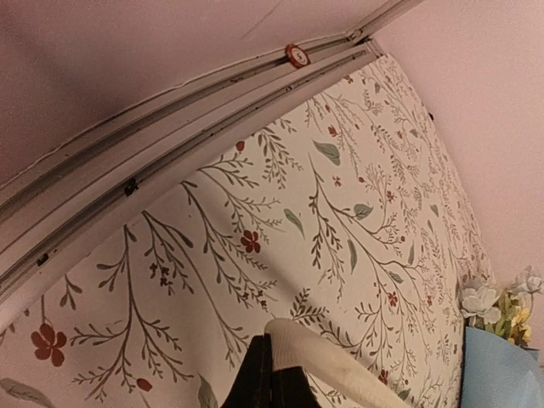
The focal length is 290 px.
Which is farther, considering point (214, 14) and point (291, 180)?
point (291, 180)

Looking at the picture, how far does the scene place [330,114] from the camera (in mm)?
260

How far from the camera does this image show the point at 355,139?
27.5 centimetres

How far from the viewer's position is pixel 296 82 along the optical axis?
0.267m

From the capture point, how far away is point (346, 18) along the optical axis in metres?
0.363

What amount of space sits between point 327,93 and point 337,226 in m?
0.134

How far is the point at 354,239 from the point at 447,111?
41.5cm

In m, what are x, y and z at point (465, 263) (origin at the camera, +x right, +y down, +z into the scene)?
(0.333, 0.107, 0.408)

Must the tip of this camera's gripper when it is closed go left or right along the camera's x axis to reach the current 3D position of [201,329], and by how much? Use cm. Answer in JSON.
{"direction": "left", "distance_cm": 3.6}

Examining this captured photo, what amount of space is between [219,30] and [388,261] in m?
0.243

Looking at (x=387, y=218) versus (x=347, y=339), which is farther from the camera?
(x=387, y=218)

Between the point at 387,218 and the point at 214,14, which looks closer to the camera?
the point at 214,14

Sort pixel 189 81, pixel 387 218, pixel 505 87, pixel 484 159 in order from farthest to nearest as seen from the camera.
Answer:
pixel 484 159
pixel 505 87
pixel 387 218
pixel 189 81

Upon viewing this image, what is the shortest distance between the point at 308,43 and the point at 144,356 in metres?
0.389

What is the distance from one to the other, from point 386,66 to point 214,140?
1.177ft

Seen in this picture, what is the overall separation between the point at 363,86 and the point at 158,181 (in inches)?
10.99

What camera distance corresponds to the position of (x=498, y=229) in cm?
51.7

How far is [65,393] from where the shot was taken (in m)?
0.087

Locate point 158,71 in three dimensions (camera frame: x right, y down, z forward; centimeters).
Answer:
(-7.6, -8.8, 17.6)

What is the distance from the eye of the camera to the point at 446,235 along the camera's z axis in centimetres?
37.3

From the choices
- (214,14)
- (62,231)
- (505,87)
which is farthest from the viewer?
(505,87)

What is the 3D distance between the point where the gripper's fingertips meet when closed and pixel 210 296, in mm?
61

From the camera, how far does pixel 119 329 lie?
113 millimetres

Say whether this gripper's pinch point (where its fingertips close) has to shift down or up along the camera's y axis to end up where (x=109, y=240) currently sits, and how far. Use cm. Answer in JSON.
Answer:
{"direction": "up", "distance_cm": 3.2}

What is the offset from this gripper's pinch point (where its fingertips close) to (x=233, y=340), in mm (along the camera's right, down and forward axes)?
(-20, 25, 52)

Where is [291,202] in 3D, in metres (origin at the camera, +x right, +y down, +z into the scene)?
(0.015, 0.002, 0.199)

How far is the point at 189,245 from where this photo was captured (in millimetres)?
148
